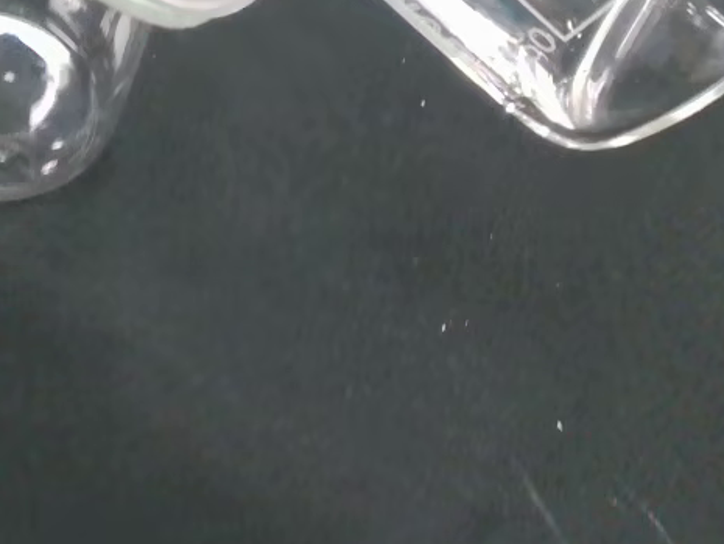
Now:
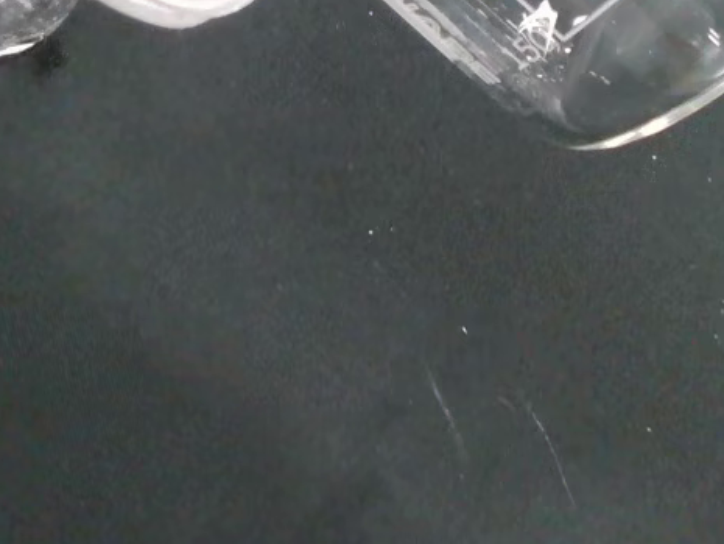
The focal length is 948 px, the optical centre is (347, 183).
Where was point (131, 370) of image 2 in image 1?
[195, 497]
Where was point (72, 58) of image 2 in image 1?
[118, 180]
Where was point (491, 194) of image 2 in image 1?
[572, 275]
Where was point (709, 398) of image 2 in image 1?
out of view
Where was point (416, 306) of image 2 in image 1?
[501, 403]
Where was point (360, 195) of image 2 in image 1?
[428, 289]
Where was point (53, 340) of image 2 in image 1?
[111, 471]
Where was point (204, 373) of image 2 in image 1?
[274, 495]
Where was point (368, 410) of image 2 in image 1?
[458, 524]
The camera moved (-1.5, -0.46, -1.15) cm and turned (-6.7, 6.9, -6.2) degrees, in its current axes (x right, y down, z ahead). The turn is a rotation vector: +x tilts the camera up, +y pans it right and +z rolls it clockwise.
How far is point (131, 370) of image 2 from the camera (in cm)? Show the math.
Match in image 1: (195, 497)
Lens distortion: small
Corrected for the turn = (195, 497) rotated by (6.7, -6.9, 6.2) degrees = (54, 361)
Parallax in x = 54 - 131 = -77 px
Pixels from centre = 54 - 347 = -293 px
Depth = (focal length * move right - pixels from centre * move ahead) / parallax = (948 * (-1.5) - (-293) * (-1.15)) / (-77) = (-1422 - 336.95) / (-77) = -1758.95 / (-77) = 22.8 cm
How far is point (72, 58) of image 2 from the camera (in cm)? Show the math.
Match in image 1: (118, 180)
Lens distortion: small
Corrected for the turn = (118, 180) rotated by (6.7, -6.9, 6.2) degrees = (-2, 34)
Parallax in x = -2 - 72 = -74 px
Pixels from centre = -2 - 347 = -349 px
Depth = (focal length * move right - pixels from centre * move ahead) / parallax = (948 * (-1.5) - (-349) * (-1.15)) / (-74) = (-1422 - 401.35) / (-74) = -1823.35 / (-74) = 24.6 cm
